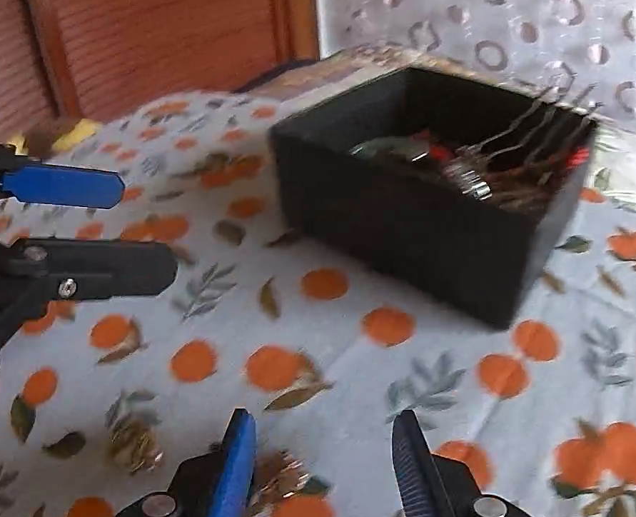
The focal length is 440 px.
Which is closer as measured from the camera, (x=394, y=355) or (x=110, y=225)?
(x=394, y=355)

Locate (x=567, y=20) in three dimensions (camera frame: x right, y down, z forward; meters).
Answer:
(1.019, -1.035, 1.424)

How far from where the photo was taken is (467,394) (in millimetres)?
147

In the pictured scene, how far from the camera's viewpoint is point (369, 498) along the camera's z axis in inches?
4.79

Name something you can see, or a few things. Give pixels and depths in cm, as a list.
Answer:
- black open box (426,232): 16.5 cm
- orange-print blanket (612,375): 14.4 cm

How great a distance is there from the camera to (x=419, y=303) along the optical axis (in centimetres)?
18.3

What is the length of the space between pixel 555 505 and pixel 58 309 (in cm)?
23.7

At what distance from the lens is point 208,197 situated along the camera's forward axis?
26.1 cm

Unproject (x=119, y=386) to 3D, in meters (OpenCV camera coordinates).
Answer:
(-0.081, 0.050, 0.161)

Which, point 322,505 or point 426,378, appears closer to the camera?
point 322,505

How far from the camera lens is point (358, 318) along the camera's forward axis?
0.18 m

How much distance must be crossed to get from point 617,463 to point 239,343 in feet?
0.51

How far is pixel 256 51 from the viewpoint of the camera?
45.88 inches

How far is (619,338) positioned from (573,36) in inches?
74.01

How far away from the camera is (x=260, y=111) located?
0.36 metres

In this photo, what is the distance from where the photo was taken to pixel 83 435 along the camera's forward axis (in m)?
0.14

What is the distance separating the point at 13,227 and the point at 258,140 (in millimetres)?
197

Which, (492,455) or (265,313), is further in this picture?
(265,313)
